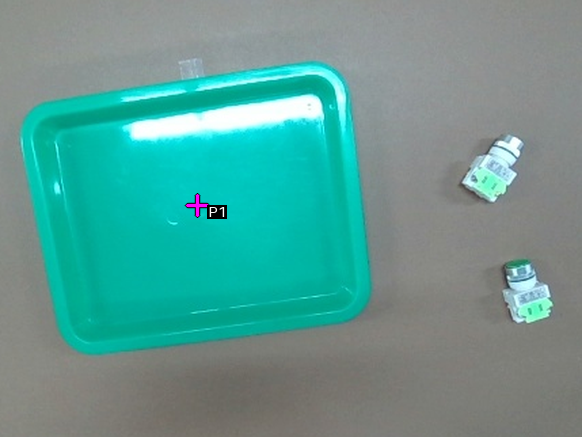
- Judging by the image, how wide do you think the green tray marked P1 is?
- 33 cm
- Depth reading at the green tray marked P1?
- 56 cm
